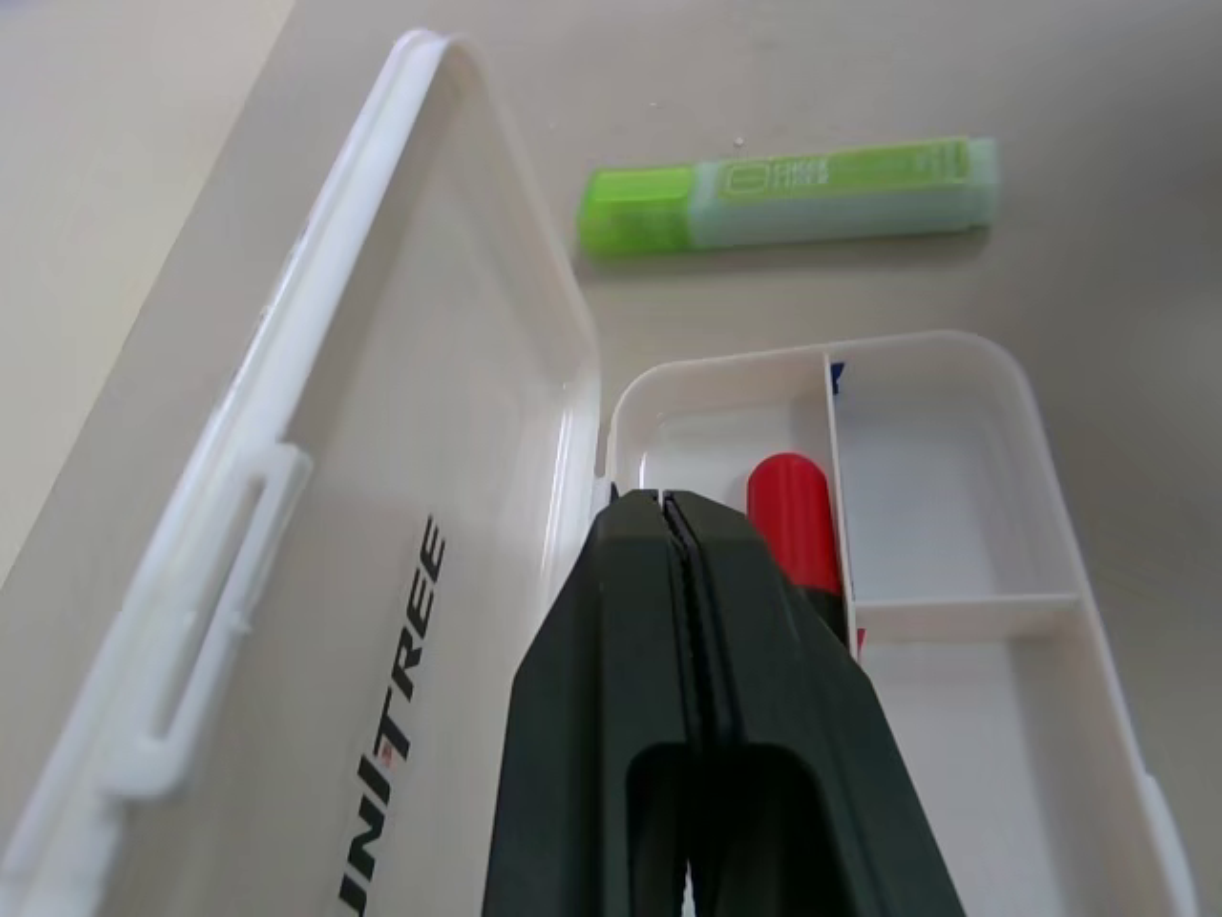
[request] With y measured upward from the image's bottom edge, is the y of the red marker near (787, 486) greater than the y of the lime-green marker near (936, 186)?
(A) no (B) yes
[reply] (A)
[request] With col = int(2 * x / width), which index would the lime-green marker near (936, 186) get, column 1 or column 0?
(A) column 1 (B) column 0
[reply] (A)
